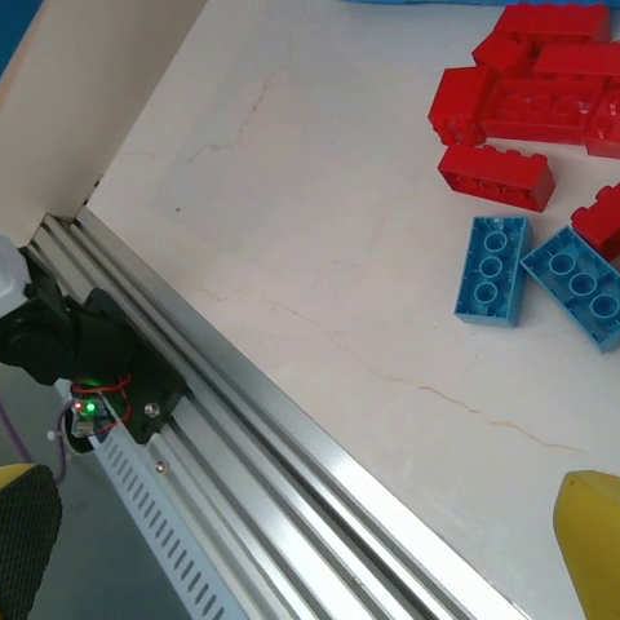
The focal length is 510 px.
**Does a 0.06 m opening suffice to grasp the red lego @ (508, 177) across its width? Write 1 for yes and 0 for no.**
1

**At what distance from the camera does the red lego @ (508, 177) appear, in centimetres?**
Its depth is about 29.8 cm.

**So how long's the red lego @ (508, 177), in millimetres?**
I'd put the red lego @ (508, 177) at 69 mm.

